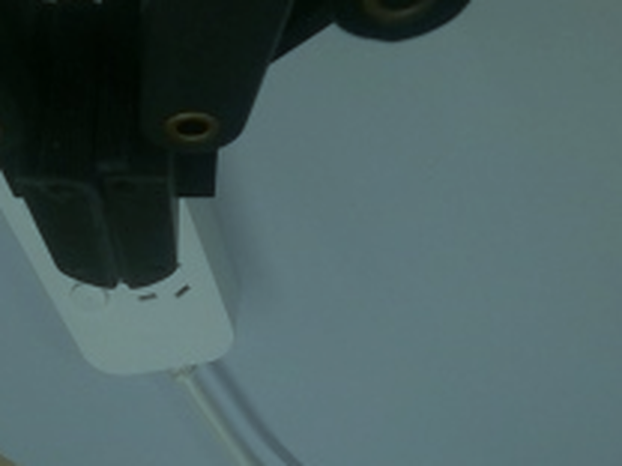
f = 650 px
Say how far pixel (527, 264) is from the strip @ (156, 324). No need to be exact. About 0.15 meters.
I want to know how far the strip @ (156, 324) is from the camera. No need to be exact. About 0.25 meters.
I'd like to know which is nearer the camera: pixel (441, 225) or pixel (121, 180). Pixel (121, 180).
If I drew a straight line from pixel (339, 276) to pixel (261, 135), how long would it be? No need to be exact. About 0.07 meters.
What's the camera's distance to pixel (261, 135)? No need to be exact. About 0.25 meters.
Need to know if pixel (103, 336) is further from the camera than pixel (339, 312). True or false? False.
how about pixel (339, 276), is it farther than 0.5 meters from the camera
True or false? False.
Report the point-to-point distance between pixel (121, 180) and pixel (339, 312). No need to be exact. About 0.23 meters.
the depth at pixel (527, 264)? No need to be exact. About 0.28 meters.
